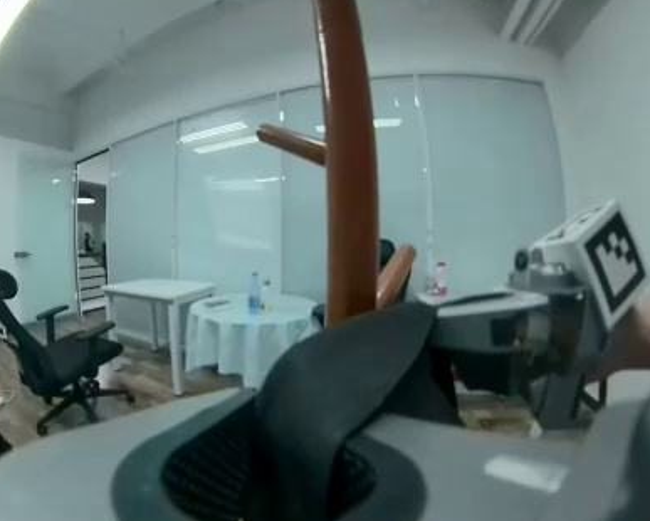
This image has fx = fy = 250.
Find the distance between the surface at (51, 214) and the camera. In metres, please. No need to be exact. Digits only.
2.15
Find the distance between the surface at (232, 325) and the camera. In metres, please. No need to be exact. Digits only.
1.15
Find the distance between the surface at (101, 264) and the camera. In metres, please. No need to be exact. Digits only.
3.06
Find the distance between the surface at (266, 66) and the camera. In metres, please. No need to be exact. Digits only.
1.97
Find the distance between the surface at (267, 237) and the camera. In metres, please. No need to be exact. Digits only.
2.04
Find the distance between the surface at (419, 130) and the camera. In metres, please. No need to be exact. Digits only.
1.87
